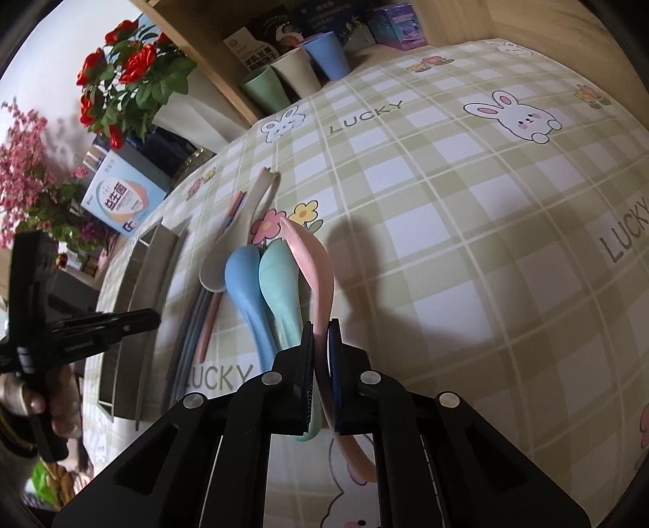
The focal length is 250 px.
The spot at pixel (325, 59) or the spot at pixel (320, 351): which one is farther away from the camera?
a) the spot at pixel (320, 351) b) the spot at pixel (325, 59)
b) the spot at pixel (325, 59)
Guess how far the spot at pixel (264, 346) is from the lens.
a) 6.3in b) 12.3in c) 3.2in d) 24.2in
a) 6.3in
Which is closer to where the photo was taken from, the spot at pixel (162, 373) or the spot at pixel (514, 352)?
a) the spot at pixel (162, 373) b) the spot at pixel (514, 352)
b) the spot at pixel (514, 352)
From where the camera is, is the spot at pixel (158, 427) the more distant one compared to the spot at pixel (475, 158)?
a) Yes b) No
b) No
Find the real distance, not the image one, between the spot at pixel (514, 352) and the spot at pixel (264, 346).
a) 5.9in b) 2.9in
a) 5.9in
